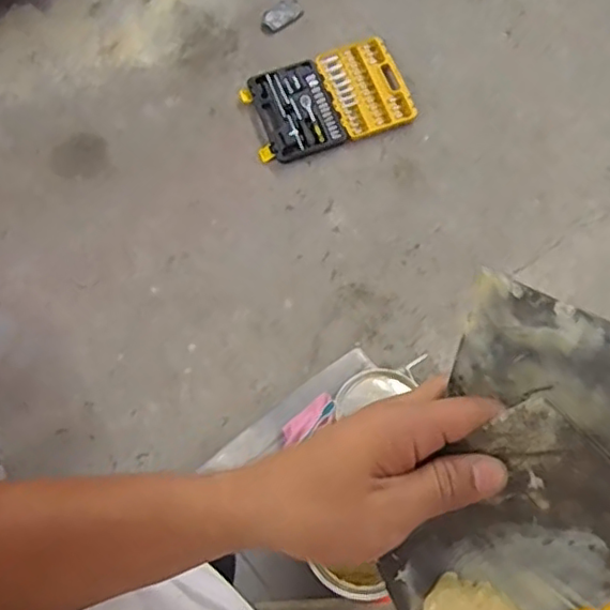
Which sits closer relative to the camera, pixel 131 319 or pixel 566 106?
pixel 131 319

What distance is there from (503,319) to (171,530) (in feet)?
0.61

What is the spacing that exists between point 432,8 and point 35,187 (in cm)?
124.1

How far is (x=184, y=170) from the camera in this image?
5.695 ft

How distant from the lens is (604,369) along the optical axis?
29.8 centimetres

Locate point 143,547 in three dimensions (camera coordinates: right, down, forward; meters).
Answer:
(-0.080, 0.120, 0.321)

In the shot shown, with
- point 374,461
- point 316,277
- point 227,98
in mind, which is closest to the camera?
point 374,461

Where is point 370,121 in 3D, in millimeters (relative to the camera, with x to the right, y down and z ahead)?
(175, -490, 1723)

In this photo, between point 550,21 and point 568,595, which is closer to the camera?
point 568,595

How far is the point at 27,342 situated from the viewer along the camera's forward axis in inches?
62.61

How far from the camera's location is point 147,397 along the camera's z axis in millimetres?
1547

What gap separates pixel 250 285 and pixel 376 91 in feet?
2.10

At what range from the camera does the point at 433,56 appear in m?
1.85

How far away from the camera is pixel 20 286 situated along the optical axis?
5.440 ft

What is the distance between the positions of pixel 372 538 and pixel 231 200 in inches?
57.70

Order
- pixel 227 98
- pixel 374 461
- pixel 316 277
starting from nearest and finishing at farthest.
pixel 374 461, pixel 316 277, pixel 227 98

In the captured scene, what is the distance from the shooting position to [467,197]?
170.5 centimetres

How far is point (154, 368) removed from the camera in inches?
61.46

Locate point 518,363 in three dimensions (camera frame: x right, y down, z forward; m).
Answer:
(0.100, 0.027, 0.305)

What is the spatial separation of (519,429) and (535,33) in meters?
1.87

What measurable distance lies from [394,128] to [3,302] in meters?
1.12

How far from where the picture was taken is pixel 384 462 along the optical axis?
28.6cm

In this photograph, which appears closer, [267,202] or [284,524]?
[284,524]
